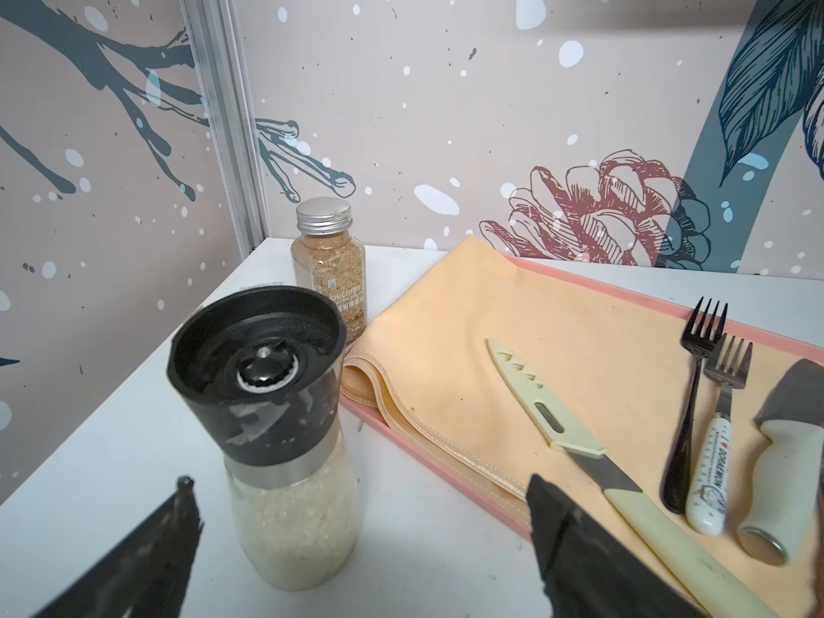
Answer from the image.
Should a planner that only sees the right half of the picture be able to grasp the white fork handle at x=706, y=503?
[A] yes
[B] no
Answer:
A
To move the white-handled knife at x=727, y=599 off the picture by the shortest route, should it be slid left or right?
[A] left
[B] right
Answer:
B
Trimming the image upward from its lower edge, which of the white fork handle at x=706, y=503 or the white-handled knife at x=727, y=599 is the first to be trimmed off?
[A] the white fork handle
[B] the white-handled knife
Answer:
B
